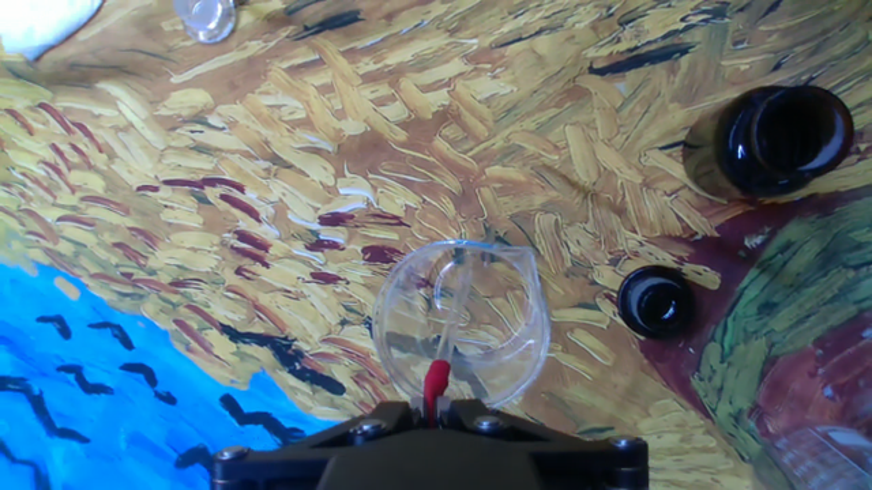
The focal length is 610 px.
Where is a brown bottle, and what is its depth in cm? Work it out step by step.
Location: (777, 140)
Opposite edges: (766, 87), (770, 195)
Size in the image = sqrt((770 - 766)^2 + (195 - 87)^2) = 108 px
Physical size: about 5.2 cm
Distance = focal length * physical size / size in the image = 610 * 5.2 / 108 = 29.4 cm
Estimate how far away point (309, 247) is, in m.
0.416
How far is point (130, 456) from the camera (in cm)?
44.1
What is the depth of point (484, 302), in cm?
40.1
